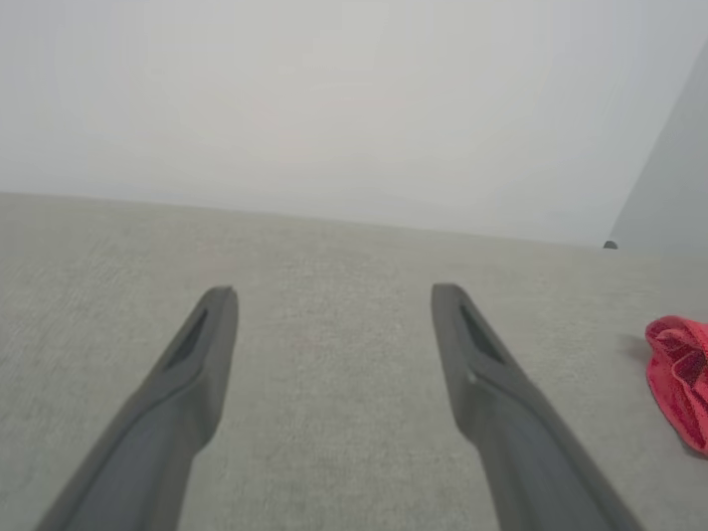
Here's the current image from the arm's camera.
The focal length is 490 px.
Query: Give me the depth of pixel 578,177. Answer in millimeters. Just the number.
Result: 692
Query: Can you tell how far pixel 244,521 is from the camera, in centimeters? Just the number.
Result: 20.4
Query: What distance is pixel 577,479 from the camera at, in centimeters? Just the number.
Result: 6.4
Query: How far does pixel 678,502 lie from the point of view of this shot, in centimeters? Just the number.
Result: 24.8
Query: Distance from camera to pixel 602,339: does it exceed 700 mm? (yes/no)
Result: no
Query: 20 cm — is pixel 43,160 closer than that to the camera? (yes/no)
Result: no
